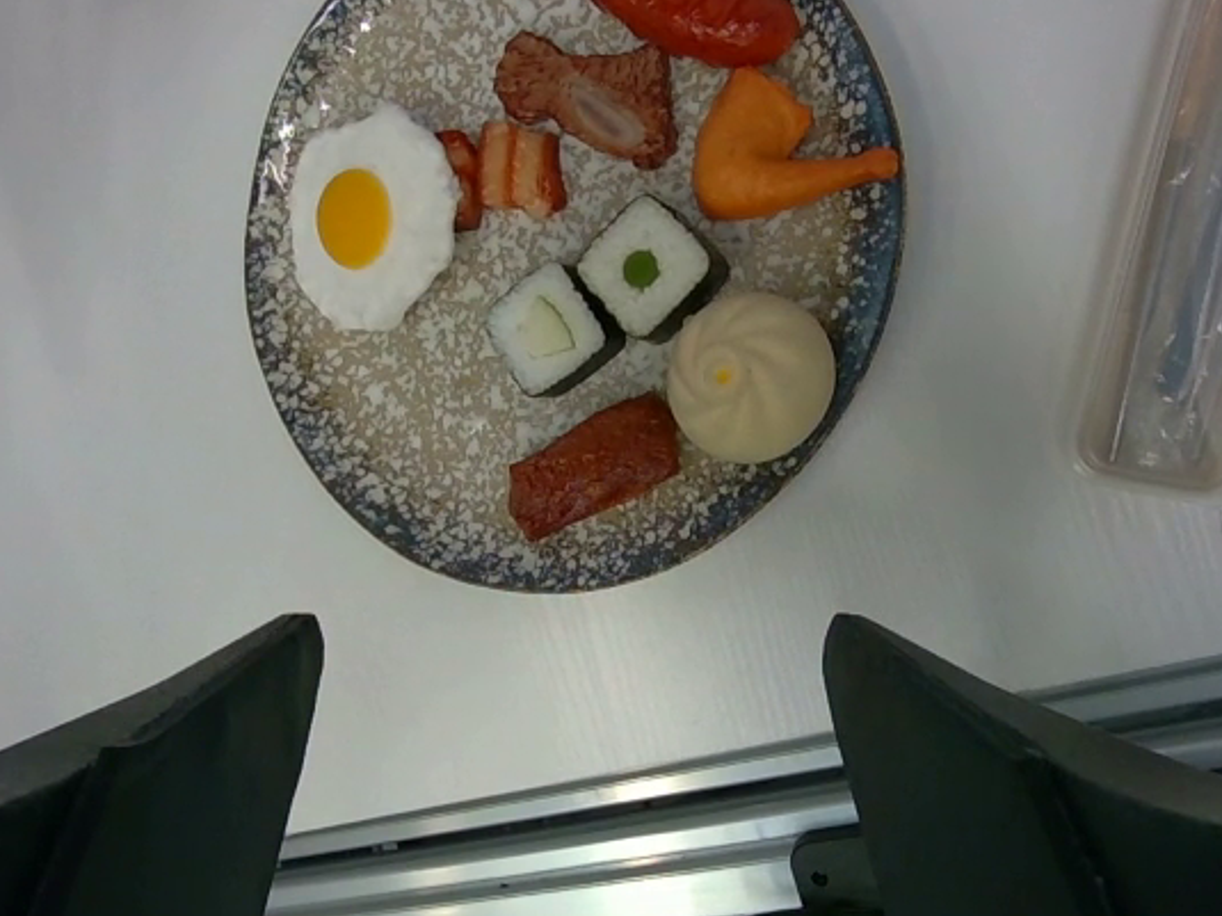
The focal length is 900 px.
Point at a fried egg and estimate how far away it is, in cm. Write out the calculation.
Pixel: (375, 186)
Edge pixels: (374, 113), (374, 330)
Apparent size = 330 - 113 = 217 px
Actual size ~ 8.5 cm
Distance = focal length * actual size / apparent size = 900 * 8.5 / 217 = 35.3 cm
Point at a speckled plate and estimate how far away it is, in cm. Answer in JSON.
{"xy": [412, 419], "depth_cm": 38.6}
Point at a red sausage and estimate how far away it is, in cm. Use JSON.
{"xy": [716, 19], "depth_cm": 30.1}
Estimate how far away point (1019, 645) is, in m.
0.319
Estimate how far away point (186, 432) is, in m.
0.439
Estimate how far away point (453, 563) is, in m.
0.373
